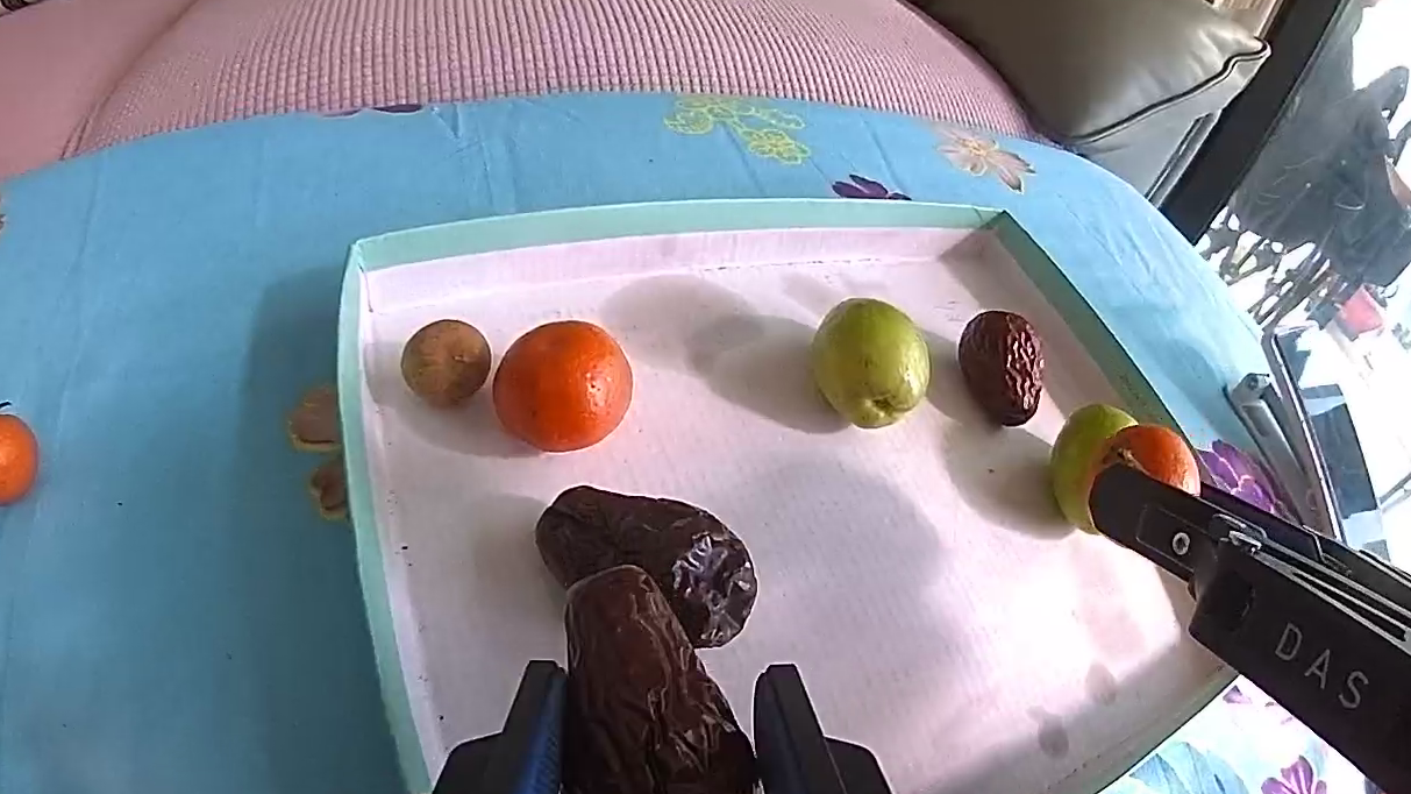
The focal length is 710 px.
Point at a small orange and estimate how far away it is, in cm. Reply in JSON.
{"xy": [567, 380], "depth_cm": 18.6}
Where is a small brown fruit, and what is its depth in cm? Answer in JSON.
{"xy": [999, 353], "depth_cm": 23.6}
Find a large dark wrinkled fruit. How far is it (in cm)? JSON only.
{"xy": [656, 752], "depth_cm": 10.3}
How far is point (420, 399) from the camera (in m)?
0.211
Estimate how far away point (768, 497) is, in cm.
21.2
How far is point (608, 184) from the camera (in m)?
0.288
